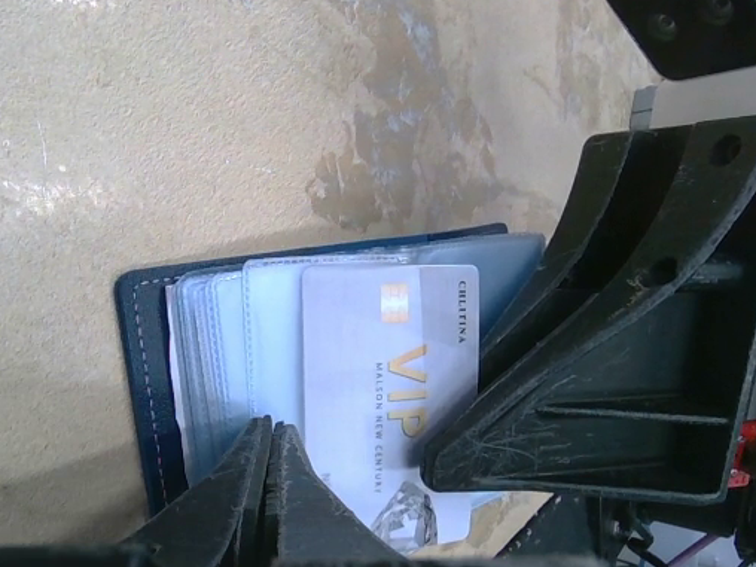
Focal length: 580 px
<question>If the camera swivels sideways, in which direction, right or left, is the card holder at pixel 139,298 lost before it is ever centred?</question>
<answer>right</answer>
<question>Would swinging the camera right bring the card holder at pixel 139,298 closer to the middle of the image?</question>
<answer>no</answer>
